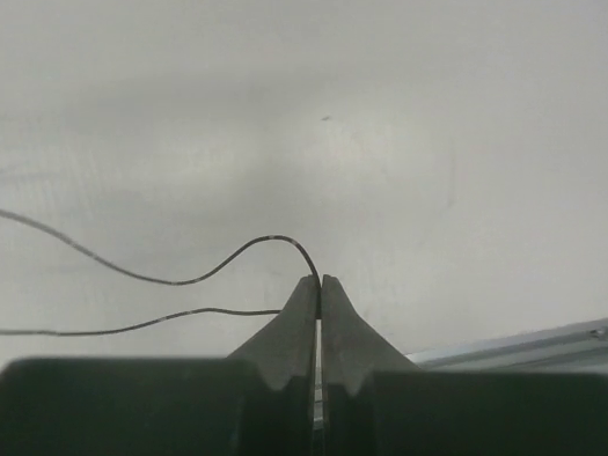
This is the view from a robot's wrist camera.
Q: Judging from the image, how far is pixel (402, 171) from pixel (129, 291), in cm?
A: around 20.7 cm
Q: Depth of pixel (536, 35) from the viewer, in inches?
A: around 12.1 in
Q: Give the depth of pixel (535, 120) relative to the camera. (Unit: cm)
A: around 31.8 cm
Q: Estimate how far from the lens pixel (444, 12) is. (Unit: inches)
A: around 11.8 in
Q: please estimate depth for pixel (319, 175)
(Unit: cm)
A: around 31.1 cm
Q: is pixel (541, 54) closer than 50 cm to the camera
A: yes
